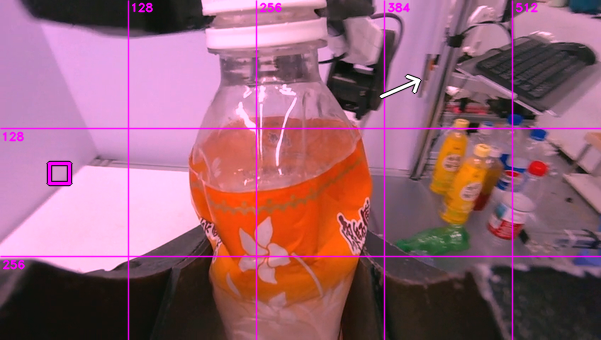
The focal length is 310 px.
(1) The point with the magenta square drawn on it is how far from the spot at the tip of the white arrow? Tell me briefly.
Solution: Roughly 104.2 centimeters in a straight line.
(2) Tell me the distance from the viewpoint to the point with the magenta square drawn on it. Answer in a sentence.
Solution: I'd estimate 87.2 centimeters.
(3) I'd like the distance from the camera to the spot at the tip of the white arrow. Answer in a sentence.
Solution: Its depth is about 81.7 centimeters.
